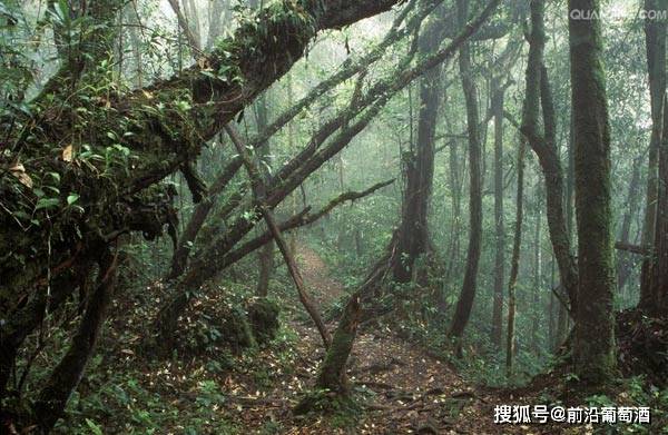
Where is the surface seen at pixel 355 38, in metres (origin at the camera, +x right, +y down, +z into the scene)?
(0.65, -5.36, 15.22)

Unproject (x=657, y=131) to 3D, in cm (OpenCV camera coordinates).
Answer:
(559, -148, 880)

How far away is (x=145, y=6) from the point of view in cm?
970

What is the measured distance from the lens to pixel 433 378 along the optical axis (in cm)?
959

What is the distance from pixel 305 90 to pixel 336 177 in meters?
6.29

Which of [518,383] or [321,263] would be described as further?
[321,263]

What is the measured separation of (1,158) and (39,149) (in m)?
0.30

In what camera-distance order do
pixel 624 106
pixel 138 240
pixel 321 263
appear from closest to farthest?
pixel 138 240
pixel 624 106
pixel 321 263

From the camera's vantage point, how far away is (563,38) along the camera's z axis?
1723cm

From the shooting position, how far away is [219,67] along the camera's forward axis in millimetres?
4387

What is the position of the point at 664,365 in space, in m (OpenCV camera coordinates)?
(4.40, 1.97, 6.79)

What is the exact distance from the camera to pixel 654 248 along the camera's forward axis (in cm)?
769

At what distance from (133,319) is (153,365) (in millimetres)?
943

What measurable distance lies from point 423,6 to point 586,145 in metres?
6.25

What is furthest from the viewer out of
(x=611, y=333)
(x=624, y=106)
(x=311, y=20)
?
(x=624, y=106)

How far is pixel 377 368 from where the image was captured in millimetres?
9336

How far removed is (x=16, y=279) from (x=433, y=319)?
37.1 feet

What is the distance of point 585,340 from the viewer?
625cm

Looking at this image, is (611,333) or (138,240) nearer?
(611,333)

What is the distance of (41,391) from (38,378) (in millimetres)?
1953

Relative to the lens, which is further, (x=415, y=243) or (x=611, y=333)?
(x=415, y=243)

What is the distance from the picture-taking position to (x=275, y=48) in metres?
4.70

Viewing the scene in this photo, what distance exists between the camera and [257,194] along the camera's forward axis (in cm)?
797
